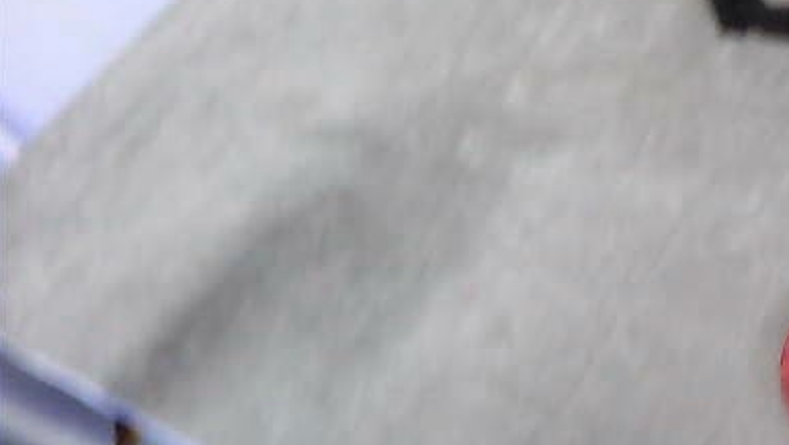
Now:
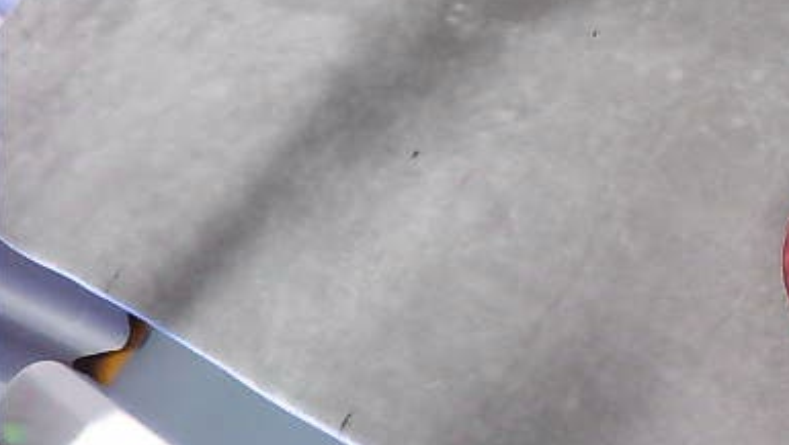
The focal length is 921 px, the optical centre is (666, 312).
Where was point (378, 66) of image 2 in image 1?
[390, 190]
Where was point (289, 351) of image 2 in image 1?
out of view
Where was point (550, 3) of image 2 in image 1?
[557, 135]
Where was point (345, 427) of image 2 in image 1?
out of view
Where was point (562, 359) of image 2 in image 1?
out of view
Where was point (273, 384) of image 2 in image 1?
out of view
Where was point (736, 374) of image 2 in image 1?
out of view
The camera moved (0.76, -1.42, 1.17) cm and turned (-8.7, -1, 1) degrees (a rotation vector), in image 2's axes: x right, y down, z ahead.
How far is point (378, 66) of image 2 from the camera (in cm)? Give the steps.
Match in image 1: (390, 190)
Lens distortion: small
With the camera's turn undone = (390, 190) rotated by (8.7, 1, -1) degrees = (396, 50)
Shift in x = 396 − 378 = 18 px
Pixels from centre = 396 − 666 = -270 px
Depth = (focal length × move right − pixels from centre × move ahead) ÷ shift = (921 × 0.76 − (-270) × 1.17) ÷ 18 = (699.96 − (-315.9)) ÷ 18 = 1015.86 ÷ 18 = 56.4 cm
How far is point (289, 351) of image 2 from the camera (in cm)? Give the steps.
Match in image 1: out of view, so can't triangulate
Estimated depth ≈ 49.2 cm
